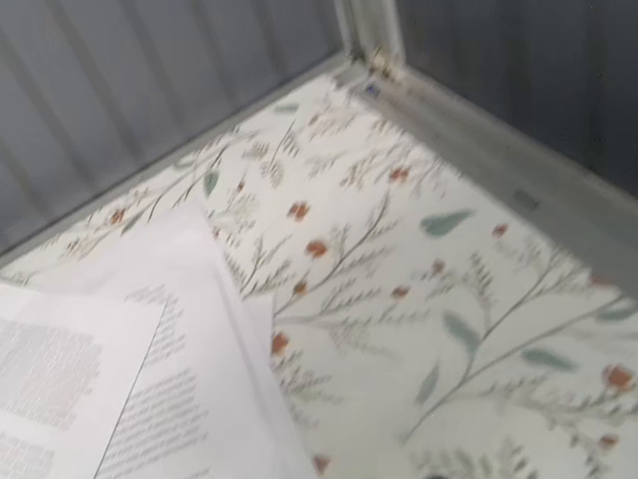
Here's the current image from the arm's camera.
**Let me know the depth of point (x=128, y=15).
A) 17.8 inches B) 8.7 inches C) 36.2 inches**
A

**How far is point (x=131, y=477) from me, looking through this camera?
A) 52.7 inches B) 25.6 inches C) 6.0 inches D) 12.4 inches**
D

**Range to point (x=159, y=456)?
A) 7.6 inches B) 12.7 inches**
B

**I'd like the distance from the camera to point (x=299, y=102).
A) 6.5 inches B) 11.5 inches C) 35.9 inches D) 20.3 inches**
D

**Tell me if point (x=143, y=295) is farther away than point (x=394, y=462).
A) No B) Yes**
B

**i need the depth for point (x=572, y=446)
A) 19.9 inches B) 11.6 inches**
B

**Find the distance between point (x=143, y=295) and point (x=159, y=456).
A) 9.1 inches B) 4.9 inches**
B

